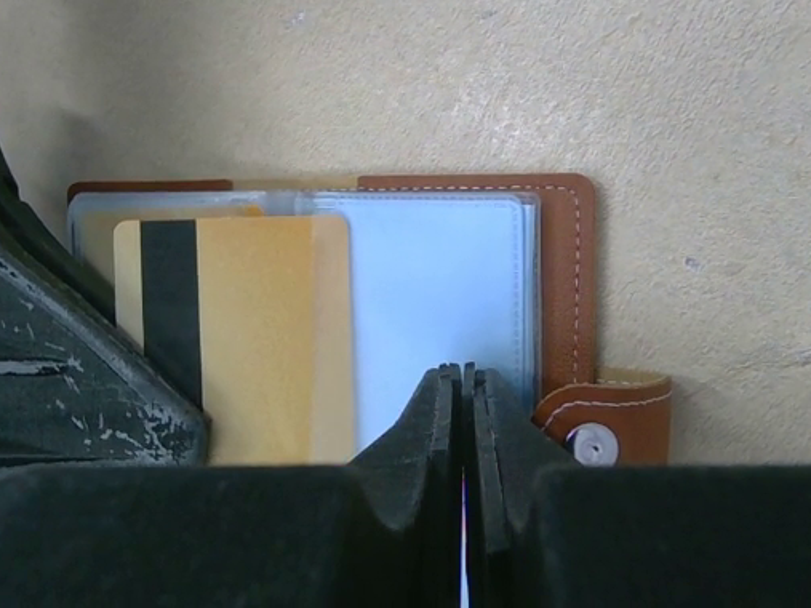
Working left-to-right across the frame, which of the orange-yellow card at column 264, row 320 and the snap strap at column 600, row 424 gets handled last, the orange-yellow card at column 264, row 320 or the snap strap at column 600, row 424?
The snap strap
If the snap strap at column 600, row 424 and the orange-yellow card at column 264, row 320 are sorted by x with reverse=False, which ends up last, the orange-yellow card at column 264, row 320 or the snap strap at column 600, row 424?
The snap strap
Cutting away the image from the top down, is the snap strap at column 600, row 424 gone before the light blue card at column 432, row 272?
No
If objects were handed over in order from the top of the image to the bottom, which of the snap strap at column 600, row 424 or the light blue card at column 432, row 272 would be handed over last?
The snap strap
